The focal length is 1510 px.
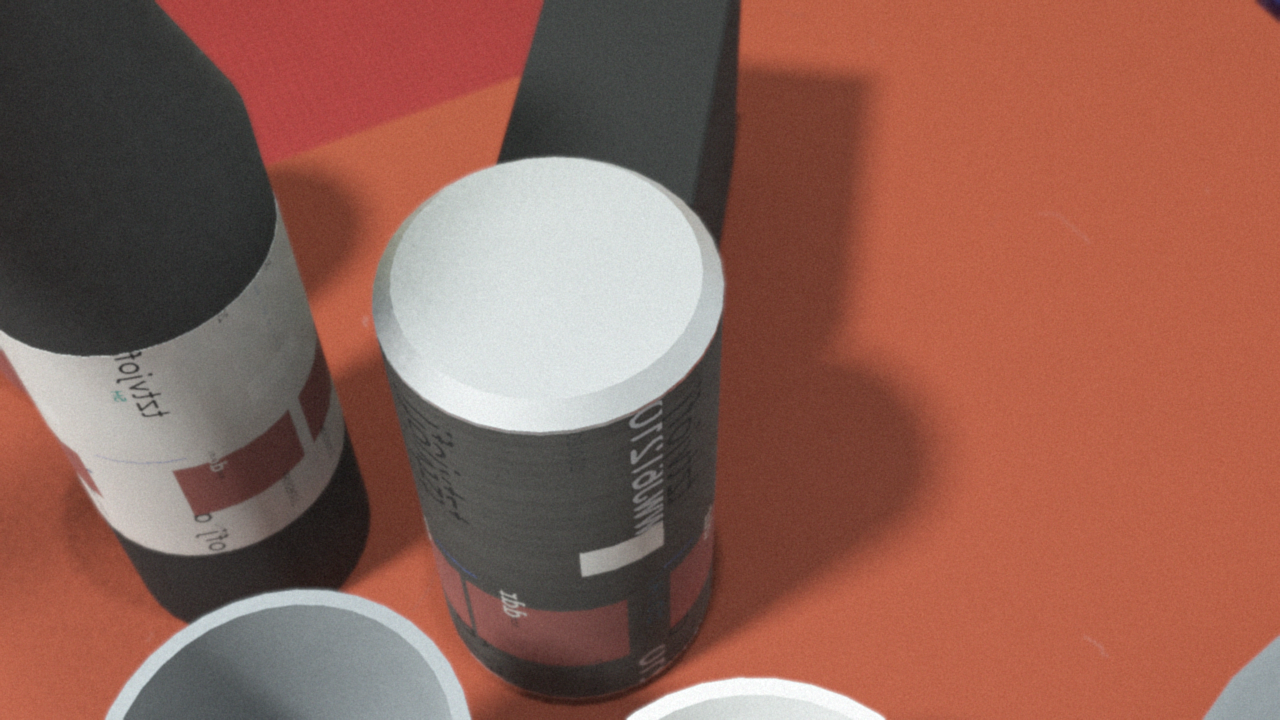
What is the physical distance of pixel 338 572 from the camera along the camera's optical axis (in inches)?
14.70

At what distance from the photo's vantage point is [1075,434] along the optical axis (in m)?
0.40

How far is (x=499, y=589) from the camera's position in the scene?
31.7cm

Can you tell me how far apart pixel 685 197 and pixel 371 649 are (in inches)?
4.74

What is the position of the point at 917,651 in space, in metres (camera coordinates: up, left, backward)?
(-0.071, -0.067, -0.365)

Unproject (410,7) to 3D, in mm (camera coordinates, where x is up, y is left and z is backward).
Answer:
(446, 290, -1908)

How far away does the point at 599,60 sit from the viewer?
14.17 inches

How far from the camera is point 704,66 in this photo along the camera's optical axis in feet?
1.18

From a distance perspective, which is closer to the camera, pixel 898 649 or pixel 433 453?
pixel 433 453

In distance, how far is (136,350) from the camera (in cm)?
27.9

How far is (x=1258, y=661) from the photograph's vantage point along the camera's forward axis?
1.104ft

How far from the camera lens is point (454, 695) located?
26.3cm

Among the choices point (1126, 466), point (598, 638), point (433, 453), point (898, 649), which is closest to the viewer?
point (433, 453)

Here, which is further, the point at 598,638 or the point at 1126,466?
the point at 1126,466

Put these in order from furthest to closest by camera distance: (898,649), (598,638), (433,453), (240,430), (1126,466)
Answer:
1. (1126,466)
2. (898,649)
3. (598,638)
4. (240,430)
5. (433,453)

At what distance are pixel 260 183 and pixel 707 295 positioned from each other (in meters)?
0.09

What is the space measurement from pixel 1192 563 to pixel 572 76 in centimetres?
19.6

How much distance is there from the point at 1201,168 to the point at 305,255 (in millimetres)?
270

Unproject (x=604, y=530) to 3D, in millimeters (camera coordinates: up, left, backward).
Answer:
(-33, 7, -294)

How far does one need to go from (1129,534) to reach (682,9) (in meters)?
0.17

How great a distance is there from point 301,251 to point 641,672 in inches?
6.76

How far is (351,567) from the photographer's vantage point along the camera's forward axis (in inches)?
14.93

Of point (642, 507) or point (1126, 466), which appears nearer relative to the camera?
point (642, 507)
